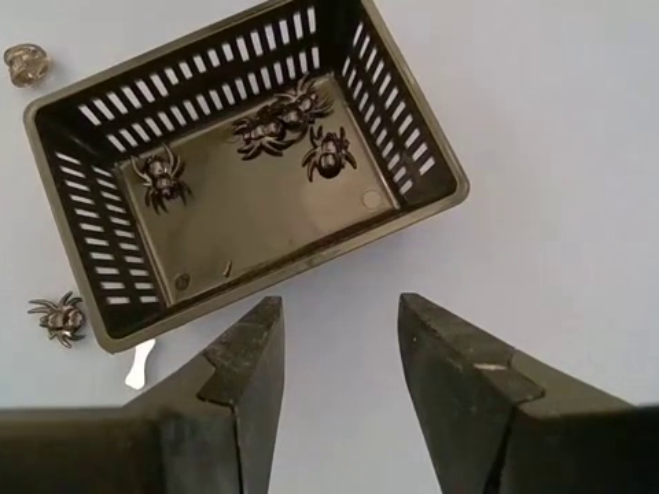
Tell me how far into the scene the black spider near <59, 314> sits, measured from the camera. 0.216 m
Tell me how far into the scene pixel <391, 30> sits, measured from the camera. 0.247 m
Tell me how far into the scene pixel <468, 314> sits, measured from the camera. 0.223 m
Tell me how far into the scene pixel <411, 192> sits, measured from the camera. 0.210 m
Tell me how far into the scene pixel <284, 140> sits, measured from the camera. 0.232 m
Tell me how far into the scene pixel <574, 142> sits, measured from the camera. 0.238 m
